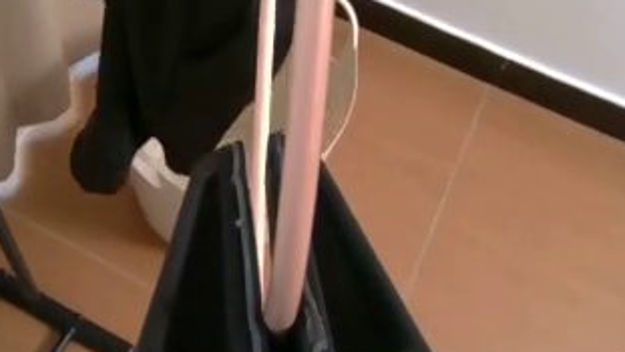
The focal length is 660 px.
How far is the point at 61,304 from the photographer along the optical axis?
3.664 feet

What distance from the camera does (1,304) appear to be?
1.120 m

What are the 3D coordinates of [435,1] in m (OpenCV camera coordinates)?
(0.254, -0.374, 1.478)

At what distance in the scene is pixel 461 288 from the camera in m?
1.317

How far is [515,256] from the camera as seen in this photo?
1374mm

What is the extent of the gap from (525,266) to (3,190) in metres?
1.041

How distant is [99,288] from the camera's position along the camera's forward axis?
1.173m

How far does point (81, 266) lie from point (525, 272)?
859 mm

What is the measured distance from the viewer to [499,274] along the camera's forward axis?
1346 mm

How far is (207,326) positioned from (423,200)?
134.1 cm

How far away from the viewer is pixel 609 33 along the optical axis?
1.367 meters

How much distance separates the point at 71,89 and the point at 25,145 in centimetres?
16.2

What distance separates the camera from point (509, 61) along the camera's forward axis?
1.523 meters

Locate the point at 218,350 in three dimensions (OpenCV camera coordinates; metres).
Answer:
(-0.013, 0.024, 0.089)

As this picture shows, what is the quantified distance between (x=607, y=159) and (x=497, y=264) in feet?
1.256

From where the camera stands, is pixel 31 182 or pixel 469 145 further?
pixel 469 145

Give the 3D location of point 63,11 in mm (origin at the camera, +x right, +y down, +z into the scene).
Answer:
(-464, -309, 1179)

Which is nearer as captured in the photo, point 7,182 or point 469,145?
point 7,182

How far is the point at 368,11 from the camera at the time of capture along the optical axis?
157.6 cm

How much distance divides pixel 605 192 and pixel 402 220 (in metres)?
0.443
